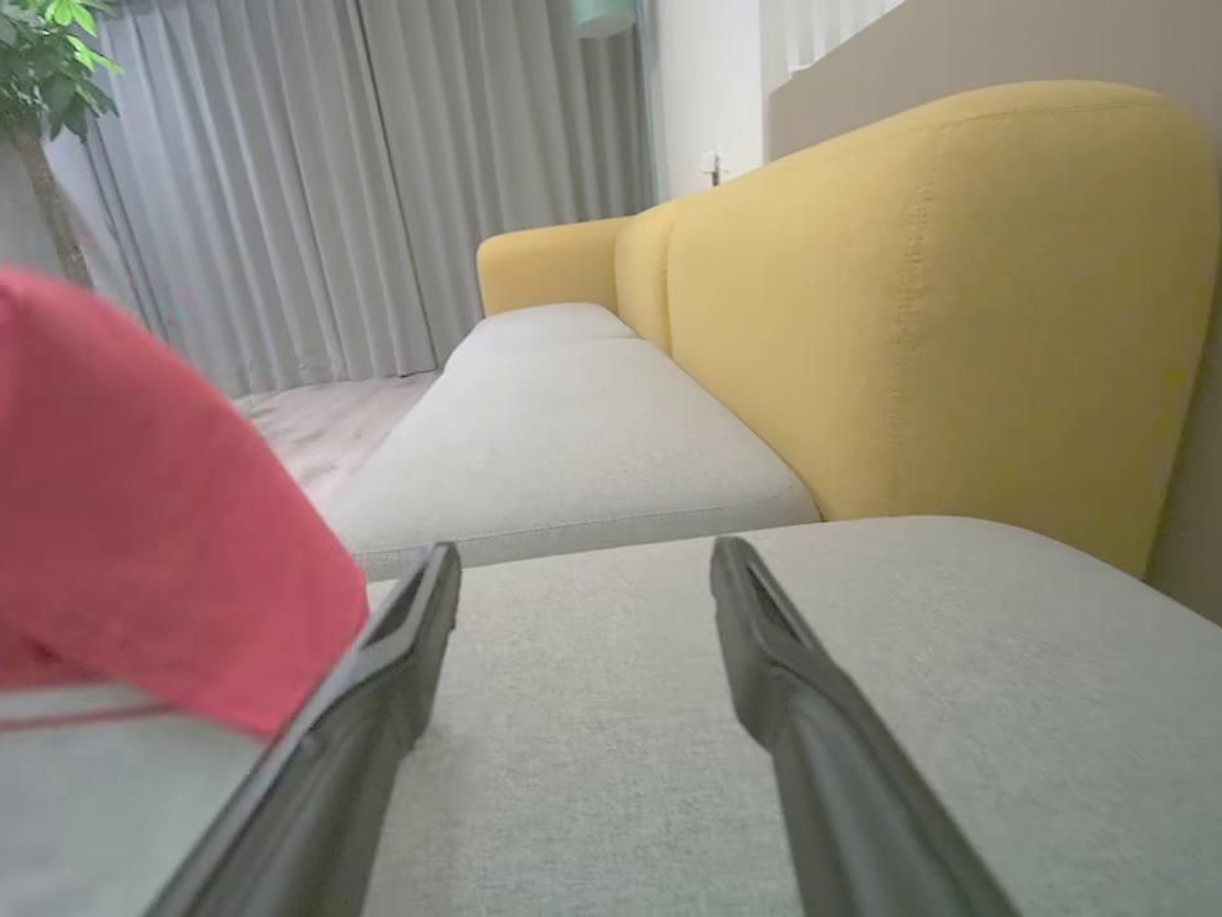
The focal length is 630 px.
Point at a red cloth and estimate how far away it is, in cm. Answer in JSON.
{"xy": [80, 539], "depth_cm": 19.6}
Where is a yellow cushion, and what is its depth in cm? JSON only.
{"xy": [940, 282], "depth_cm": 51.5}
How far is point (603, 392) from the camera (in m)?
0.969
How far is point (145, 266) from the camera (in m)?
3.466
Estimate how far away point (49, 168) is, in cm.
277.1
